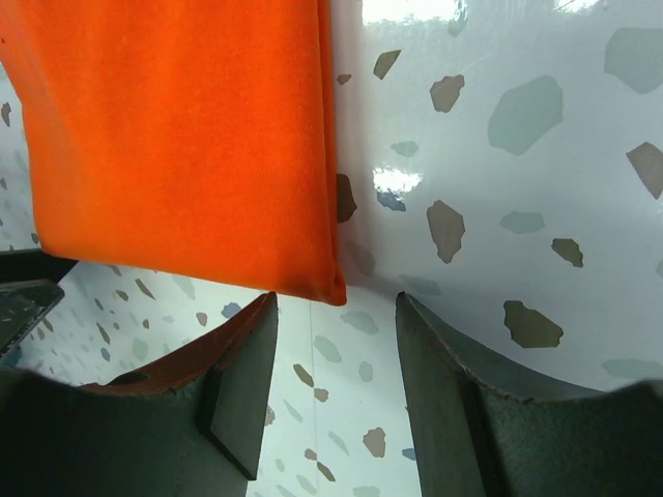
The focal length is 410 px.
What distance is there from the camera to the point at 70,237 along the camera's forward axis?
226mm

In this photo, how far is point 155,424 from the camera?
0.052 m

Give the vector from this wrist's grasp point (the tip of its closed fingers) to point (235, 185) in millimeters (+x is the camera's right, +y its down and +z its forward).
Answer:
(-39, -45, 8)

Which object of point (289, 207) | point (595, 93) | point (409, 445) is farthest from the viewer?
point (409, 445)

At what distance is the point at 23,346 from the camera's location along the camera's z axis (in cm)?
44.9

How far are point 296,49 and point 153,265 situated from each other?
0.427ft

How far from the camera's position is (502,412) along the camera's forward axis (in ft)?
0.173

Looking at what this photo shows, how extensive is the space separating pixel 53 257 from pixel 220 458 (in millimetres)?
238

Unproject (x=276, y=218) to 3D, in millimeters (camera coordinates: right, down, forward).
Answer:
(-23, -13, 148)

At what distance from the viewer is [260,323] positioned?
0.115 m

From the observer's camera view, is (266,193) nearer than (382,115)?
No

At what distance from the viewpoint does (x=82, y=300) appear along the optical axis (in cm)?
30.9

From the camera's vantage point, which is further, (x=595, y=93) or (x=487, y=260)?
(x=487, y=260)

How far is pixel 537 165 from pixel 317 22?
0.076m

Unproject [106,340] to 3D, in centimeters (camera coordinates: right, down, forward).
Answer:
(-18.3, 6.7, 31.6)

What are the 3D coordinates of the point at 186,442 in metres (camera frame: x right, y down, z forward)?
(-0.024, 0.029, 0.063)

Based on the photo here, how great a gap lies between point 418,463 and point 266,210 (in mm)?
96

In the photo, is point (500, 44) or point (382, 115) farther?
point (382, 115)

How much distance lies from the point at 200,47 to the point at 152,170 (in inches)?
2.38

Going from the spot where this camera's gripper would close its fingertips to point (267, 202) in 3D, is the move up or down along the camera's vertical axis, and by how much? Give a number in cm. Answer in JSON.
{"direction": "up", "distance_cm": 3.7}

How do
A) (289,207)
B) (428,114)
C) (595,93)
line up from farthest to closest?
(289,207) → (428,114) → (595,93)

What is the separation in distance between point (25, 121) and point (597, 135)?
271 mm

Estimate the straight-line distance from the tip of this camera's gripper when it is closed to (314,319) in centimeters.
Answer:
3.5

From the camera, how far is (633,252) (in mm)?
106

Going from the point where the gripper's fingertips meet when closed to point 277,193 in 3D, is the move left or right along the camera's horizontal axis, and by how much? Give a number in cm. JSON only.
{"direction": "left", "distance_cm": 2.1}

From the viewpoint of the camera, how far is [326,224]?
0.142m

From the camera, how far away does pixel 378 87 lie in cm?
12.5
